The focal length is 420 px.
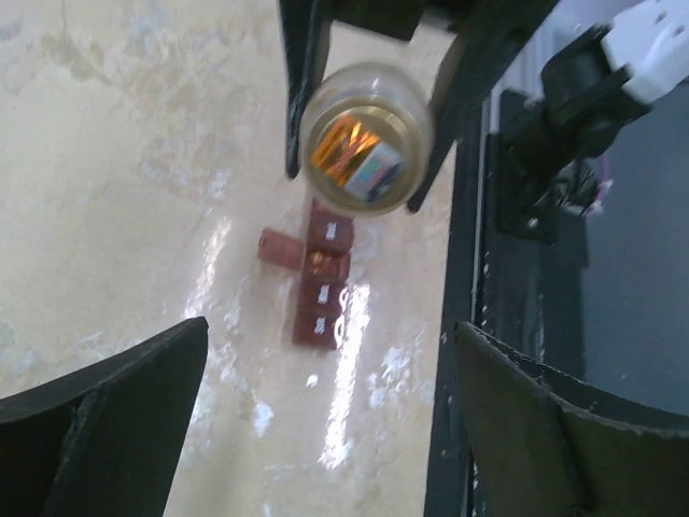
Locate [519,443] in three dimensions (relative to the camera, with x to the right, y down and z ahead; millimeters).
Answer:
(36, 39, 90)

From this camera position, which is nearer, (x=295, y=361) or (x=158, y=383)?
(x=158, y=383)

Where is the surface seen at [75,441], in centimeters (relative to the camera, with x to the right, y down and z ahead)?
(-5.0, 3.2, 7.5)

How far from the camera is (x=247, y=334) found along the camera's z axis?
1.106ft

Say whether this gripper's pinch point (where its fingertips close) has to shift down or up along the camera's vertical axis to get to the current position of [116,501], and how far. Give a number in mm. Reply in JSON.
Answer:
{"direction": "down", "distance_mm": 27}

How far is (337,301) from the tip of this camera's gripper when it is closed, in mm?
196

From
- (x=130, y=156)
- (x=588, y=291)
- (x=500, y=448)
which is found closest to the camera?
(x=500, y=448)

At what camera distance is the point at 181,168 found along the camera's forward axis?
1.216 ft

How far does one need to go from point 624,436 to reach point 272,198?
0.36m

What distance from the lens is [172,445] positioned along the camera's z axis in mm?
116

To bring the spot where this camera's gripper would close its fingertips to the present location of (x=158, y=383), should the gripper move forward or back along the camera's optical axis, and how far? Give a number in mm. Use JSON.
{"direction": "back", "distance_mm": 40}

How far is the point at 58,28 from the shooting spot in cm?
38.5

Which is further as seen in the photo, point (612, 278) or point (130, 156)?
point (612, 278)

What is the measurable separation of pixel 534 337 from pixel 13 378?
0.43 m

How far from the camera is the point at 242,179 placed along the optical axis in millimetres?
384

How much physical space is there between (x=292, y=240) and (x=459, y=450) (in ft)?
0.74

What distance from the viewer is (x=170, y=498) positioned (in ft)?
0.93

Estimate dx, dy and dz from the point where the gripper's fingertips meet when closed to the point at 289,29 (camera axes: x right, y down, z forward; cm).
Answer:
(-1.4, -10.8, 0.1)

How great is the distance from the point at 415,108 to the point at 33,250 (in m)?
0.32

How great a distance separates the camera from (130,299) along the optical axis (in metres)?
0.32

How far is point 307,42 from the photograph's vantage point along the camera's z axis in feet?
0.50

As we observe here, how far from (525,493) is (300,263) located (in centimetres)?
27.8

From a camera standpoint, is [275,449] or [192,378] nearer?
[192,378]

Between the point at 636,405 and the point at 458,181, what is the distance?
1.317 ft

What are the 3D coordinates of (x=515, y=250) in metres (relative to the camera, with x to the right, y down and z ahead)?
(0.170, -0.012, 0.435)

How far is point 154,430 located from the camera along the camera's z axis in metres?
0.10

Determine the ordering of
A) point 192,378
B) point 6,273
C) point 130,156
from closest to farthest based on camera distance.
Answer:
1. point 192,378
2. point 6,273
3. point 130,156
